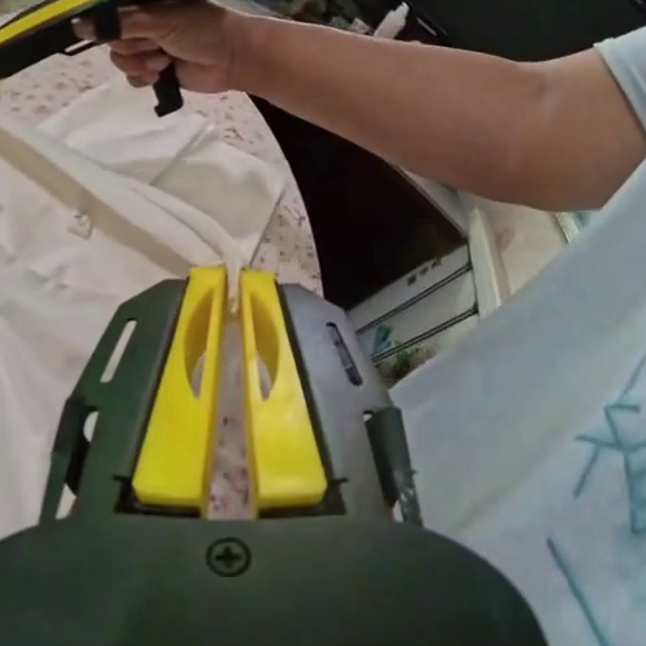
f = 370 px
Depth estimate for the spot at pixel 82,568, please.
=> 0.041 metres
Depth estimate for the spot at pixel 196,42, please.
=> 0.186 metres
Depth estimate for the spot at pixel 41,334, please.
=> 0.194 metres
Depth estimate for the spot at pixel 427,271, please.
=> 0.844 metres
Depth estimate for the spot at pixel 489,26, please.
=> 0.703 metres
